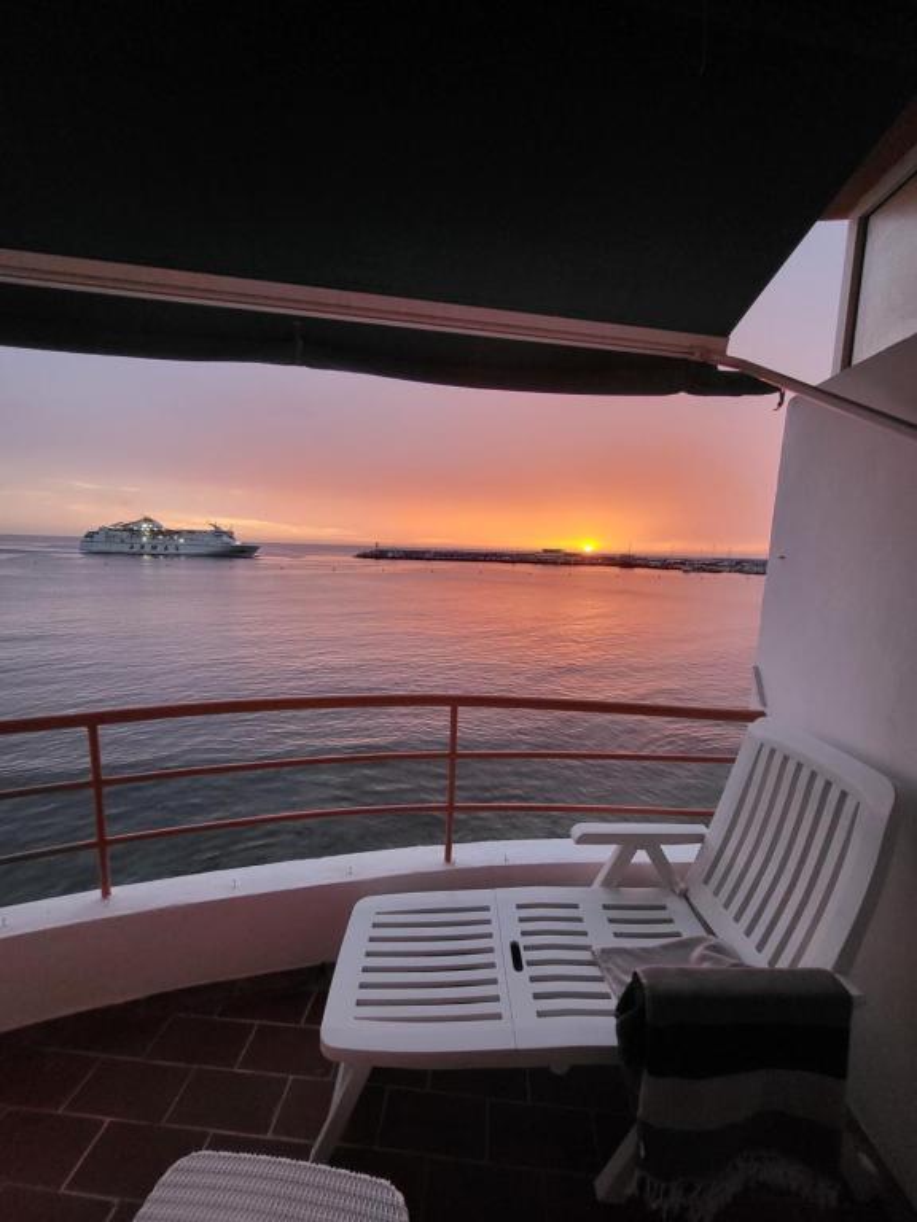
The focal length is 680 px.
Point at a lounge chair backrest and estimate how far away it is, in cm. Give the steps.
Location: (792, 848)
Edges: (766, 963), (814, 740)
Size in pixels = sqrt((814 - 766)^2 + (963 - 740)^2) = 228 px
Real size: about 56.5 cm
Distance from the camera = focal length * real size / size in pixels = 680 * 56.5 / 228 = 168.5 cm
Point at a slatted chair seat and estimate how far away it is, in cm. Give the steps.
Location: (551, 933)
Edges: (322, 1047), (890, 804)
Size in pixels = sqrt((890 - 322)^2 + (1047 - 804)^2) = 618 px
Real size: about 153.0 cm
Distance from the camera = focal length * real size / size in pixels = 680 * 153.0 / 618 = 168.3 cm
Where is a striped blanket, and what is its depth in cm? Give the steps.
Location: (736, 1082)
Edges: (726, 1203), (736, 968)
Size in pixels = sqrt((736 - 726)^2 + (1203 - 968)^2) = 235 px
Real size: about 55.7 cm
Distance from the camera = focal length * real size / size in pixels = 680 * 55.7 / 235 = 161.2 cm
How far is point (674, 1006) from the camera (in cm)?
160.2
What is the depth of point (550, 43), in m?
1.588
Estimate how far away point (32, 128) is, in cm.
160.0
